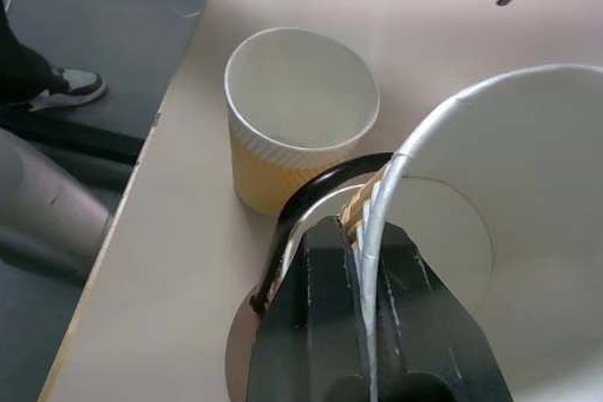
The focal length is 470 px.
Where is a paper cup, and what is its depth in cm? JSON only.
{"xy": [301, 93], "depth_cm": 25.4}
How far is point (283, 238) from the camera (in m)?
0.156
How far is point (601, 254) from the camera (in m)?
0.122
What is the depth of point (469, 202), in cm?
13.3
